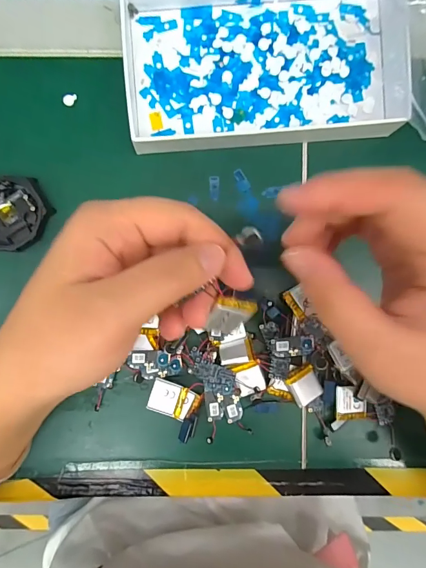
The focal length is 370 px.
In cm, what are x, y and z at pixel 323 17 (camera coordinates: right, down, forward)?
(7.3, -17.9, 26.1)

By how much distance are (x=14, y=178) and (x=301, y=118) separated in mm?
198

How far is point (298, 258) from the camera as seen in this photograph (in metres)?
0.157

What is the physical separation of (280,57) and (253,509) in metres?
0.365

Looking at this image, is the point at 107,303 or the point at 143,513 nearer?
the point at 107,303

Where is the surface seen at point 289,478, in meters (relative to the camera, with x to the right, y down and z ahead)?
(0.052, 0.135, 0.255)

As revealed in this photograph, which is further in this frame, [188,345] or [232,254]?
[188,345]

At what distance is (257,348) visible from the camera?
0.257 metres

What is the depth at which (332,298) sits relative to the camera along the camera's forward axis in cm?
15.5

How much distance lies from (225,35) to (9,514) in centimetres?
120.0

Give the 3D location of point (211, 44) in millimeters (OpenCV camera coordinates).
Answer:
(-2, -161, 256)

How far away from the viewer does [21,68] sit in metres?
0.253

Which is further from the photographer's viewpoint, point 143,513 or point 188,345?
point 143,513

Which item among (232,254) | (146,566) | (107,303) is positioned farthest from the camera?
(146,566)

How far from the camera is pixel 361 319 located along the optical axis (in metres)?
0.151

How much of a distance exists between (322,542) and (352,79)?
38.7cm

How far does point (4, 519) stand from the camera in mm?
944

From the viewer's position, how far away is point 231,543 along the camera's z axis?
0.929 feet

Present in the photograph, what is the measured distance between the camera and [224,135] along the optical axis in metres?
0.258

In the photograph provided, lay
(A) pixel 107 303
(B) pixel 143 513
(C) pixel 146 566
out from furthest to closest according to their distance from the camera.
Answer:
(B) pixel 143 513
(C) pixel 146 566
(A) pixel 107 303

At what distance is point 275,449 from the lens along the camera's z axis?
25.5cm

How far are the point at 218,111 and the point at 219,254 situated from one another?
0.476ft
